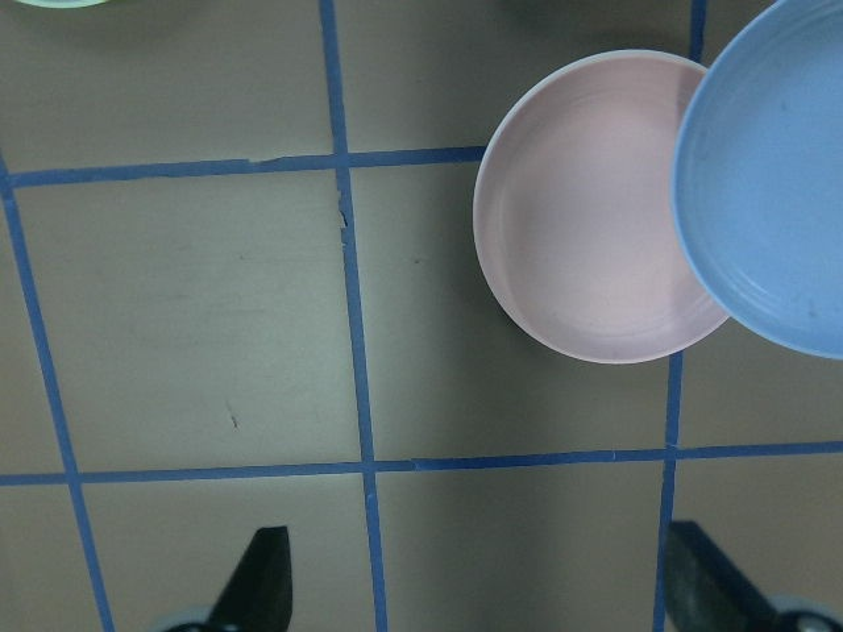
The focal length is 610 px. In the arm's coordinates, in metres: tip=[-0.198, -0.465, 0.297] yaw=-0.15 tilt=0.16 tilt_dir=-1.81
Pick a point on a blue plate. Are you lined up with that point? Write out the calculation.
Blue plate: pixel (759, 148)
Spot straight below the gripper: (447, 285)
Gap right in the picture ≈ 0.178 m
Gap up in the picture ≈ 0.098 m
Picture right, in the arm's axes = (cos(yaw), sin(yaw)) = (cos(-0.15), sin(-0.15)) = (0.989, -0.149)
Picture up, in the arm's axes = (-sin(yaw), cos(yaw)) = (0.149, 0.989)
Move = gap right × picture right + gap up × picture up = 0.178 × (0.989, -0.149) + 0.098 × (0.149, 0.989) = (0.191, 0.070) m
Target = tip + move = (-0.198, -0.465) + (0.191, 0.070) = (-0.007, -0.395) m
Length of the move = √(0.191² + 0.070²) = 0.203 m
Lined up (within 0.02 m)? 0.203 ≥ 0.02, so no
